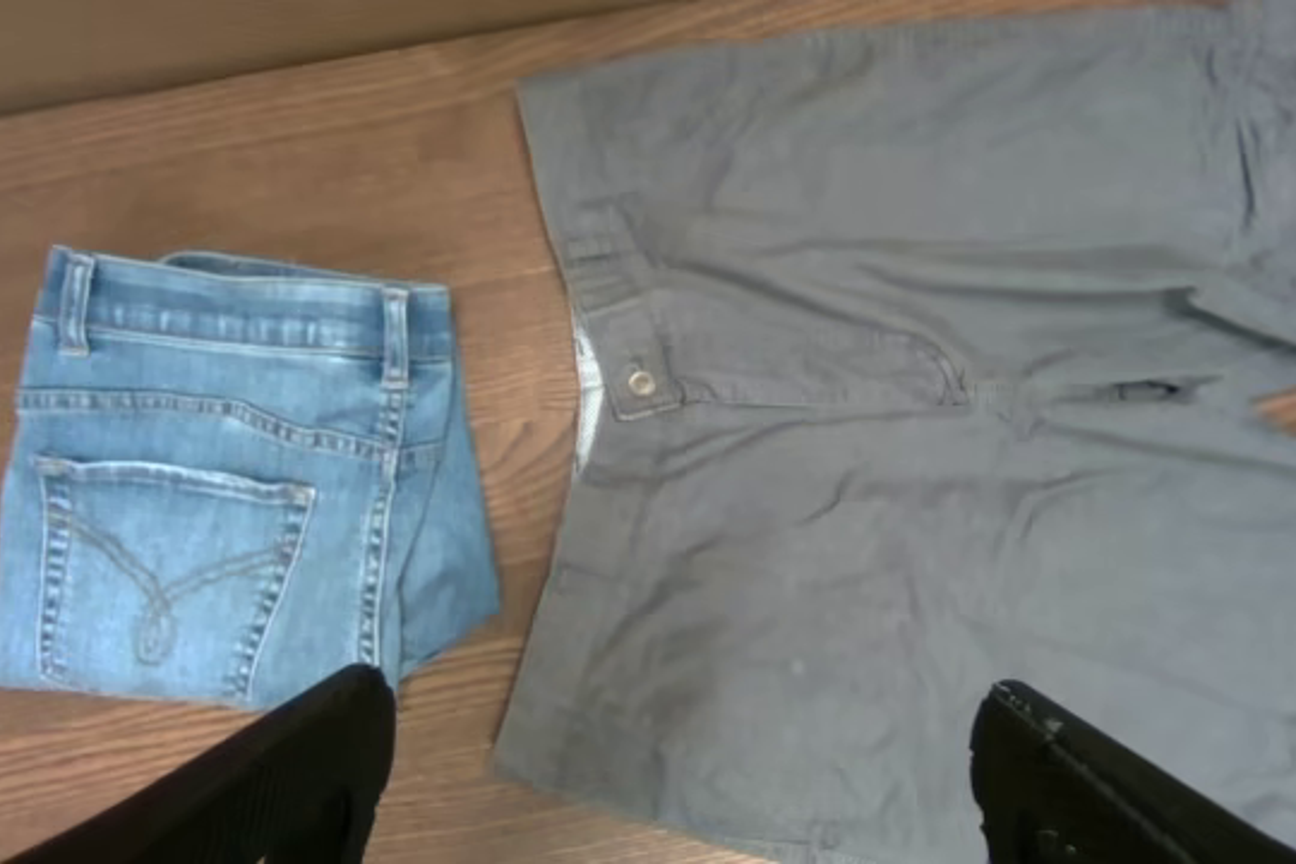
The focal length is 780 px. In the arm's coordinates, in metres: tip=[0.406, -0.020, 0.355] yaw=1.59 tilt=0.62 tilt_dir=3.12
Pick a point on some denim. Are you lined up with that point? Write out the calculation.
Denim: at (246, 531)
Going straight down, the gripper lands at: (665, 594)
Offset right in the image ≈ -0.227 m
Offset up in the image ≈ 0.031 m
Image right, in the arm's axes = (cos(yaw), sin(yaw)) = (cos(1.59), sin(1.59)) = (-0.019, 1.000)
Image up, in the arm's axes = (-sin(yaw), cos(yaw)) = (-1.000, -0.019)
Move = offset right · image right + offset up · image up = -0.227 · (-0.019, 1.000) + 0.031 · (-1.000, -0.019) = (-0.027, -0.228) m
Target = tip + move = (0.406, -0.020) + (-0.027, -0.228) = (0.379, -0.248) m
Distance to move = √((-0.027)² + (-0.228)²) = 0.230 m
Lined up (within 0.02 m)? 0.230 ≥ 0.02, so no
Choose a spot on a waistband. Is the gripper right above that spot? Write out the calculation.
Waistband: at (210, 298)
Going straight down, the gripper lands at: (665, 594)
Offset right in the image ≈ -0.241 m
Offset up in the image ≈ 0.151 m
Image right, in the arm's axes = (cos(yaw), sin(yaw)) = (cos(1.59), sin(1.59)) = (-0.019, 1.000)
Image up, in the arm's axes = (-sin(yaw), cos(yaw)) = (-1.000, -0.019)
Move = offset right · image right + offset up · image up = -0.241 · (-0.019, 1.000) + 0.151 · (-1.000, -0.019) = (-0.146, -0.244) m
Target = tip + move = (0.406, -0.020) + (-0.146, -0.244) = (0.260, -0.264) m
Distance to move = √((-0.146)² + (-0.244)²) = 0.284 m
Lined up (within 0.02 m)? 0.284 ≥ 0.02, so no
